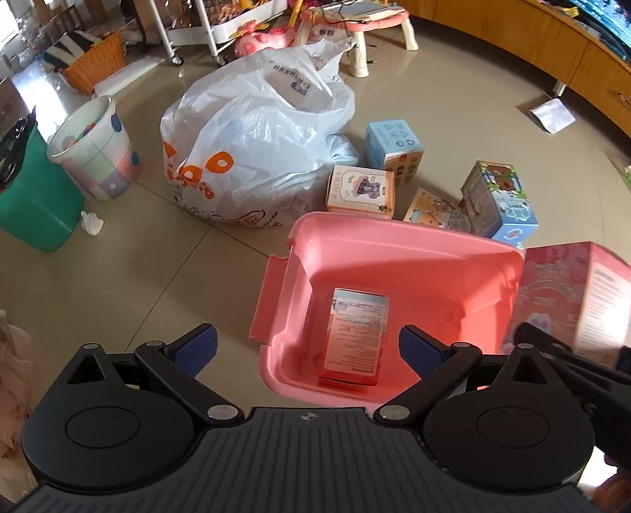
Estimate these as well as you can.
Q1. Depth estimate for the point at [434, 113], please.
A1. 59.6 centimeters

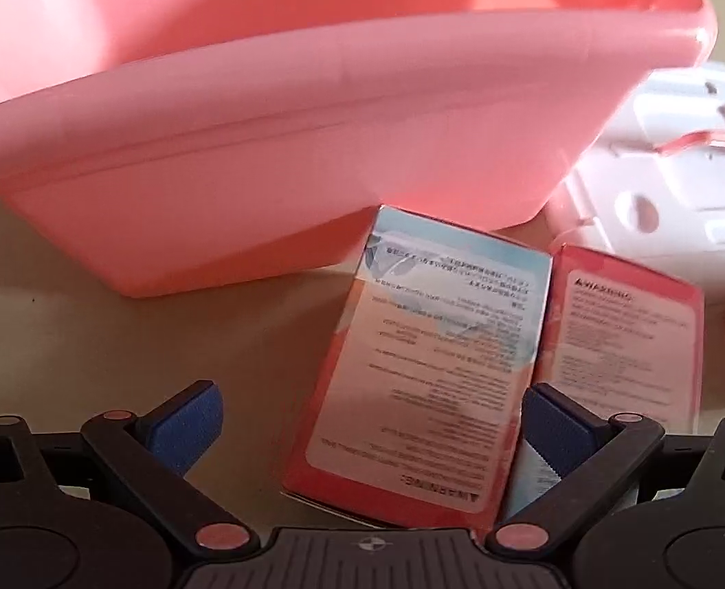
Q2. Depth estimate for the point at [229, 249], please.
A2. 20.6 centimeters

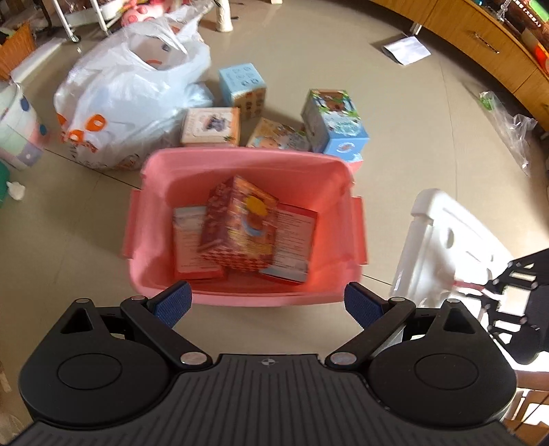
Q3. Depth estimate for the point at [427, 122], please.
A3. 57.5 centimeters

